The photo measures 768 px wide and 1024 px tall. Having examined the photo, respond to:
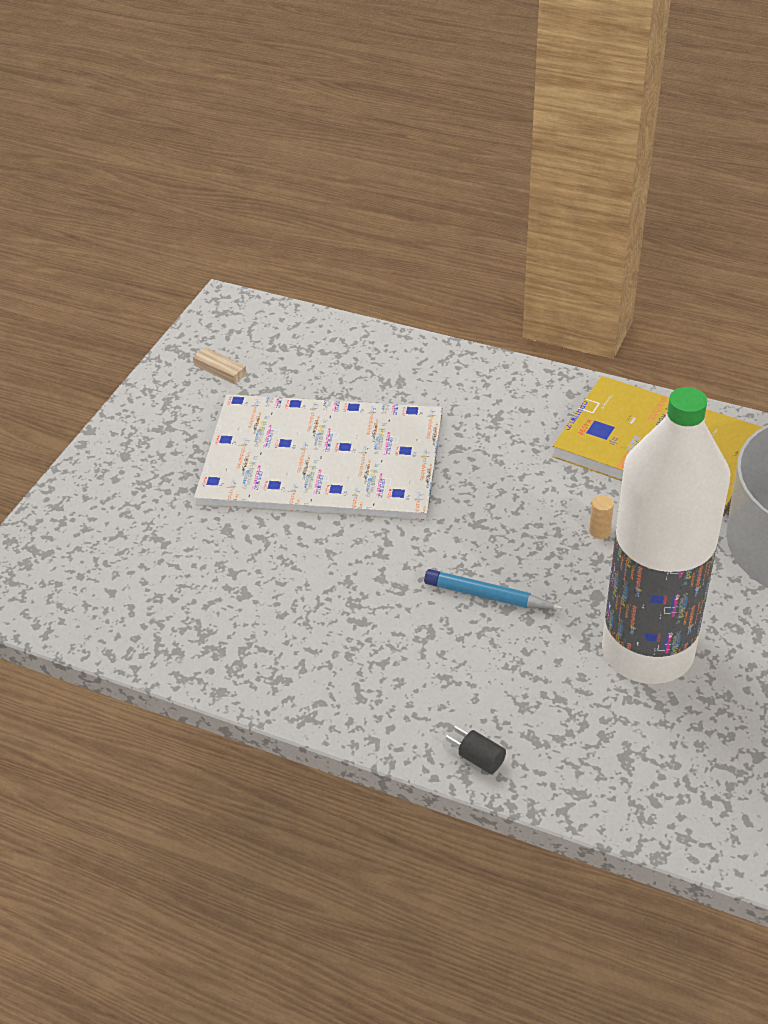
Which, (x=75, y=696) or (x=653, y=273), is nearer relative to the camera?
(x=75, y=696)

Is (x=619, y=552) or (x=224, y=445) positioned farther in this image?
(x=224, y=445)

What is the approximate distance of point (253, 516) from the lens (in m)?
1.481

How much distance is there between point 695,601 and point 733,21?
335.6 cm

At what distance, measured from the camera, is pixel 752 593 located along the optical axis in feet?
4.540

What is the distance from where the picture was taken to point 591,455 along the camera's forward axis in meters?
1.507

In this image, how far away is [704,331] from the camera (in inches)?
122.28

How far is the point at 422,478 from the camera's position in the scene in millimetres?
1497

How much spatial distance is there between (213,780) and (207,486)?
0.943 meters

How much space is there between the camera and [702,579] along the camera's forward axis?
1.222 metres

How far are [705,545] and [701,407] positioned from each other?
13.6 centimetres

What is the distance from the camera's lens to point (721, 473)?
1153 mm

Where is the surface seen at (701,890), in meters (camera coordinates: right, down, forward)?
(0.264, 0.315, 1.166)

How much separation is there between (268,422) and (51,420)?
1509mm

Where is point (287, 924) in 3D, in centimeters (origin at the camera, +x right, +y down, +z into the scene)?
(-14.6, 62.4, 212.4)

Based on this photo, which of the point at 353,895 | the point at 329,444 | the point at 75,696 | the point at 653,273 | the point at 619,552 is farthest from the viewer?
the point at 653,273

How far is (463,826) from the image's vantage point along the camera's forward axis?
7.332ft

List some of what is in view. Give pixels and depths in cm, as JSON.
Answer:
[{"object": "bottle", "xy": [665, 544], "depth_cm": 117.7}, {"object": "plug", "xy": [479, 750], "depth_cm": 123.5}]
